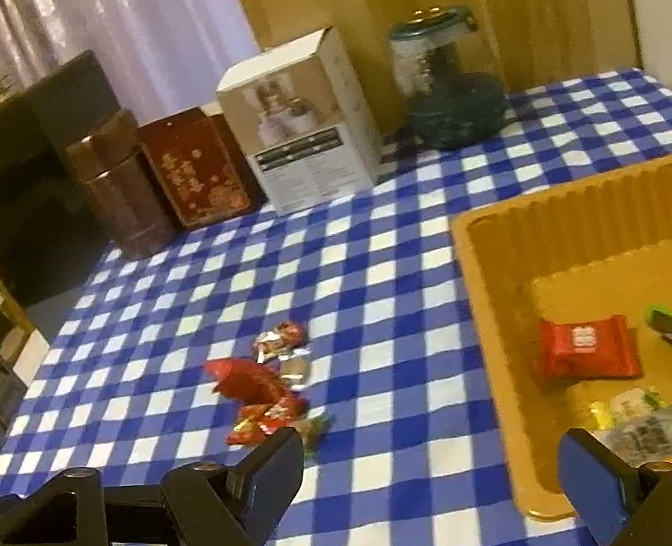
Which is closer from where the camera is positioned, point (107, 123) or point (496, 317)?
point (496, 317)

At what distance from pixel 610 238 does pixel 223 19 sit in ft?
4.593

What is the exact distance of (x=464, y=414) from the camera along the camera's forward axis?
14.80 inches

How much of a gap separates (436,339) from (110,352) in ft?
1.283

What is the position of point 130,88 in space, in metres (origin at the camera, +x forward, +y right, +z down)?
(1.633, -0.646, -0.564)

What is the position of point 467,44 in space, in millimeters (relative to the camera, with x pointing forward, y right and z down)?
(623, 146, -269)

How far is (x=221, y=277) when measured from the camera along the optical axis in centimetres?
66.8

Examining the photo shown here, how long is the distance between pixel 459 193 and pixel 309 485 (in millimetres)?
358

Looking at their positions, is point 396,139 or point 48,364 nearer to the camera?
point 48,364

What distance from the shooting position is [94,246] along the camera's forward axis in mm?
1026

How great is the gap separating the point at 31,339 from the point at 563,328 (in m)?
1.621

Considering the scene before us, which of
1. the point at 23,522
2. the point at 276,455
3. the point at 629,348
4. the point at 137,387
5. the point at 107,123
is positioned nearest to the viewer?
the point at 23,522

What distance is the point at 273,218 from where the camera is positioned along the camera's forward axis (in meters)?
0.744

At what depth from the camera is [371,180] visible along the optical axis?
68.7cm

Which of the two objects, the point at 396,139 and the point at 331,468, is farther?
the point at 396,139

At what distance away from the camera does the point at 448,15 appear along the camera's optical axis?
24.10 inches

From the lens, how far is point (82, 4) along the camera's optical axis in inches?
58.67

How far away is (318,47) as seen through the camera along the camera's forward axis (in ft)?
2.009

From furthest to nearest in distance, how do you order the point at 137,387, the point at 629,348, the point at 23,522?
the point at 137,387
the point at 629,348
the point at 23,522

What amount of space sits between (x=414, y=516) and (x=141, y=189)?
595 millimetres

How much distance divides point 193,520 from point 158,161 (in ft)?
2.356

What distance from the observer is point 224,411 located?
48.1cm

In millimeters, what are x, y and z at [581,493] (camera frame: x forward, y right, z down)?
(103, 49, 45)
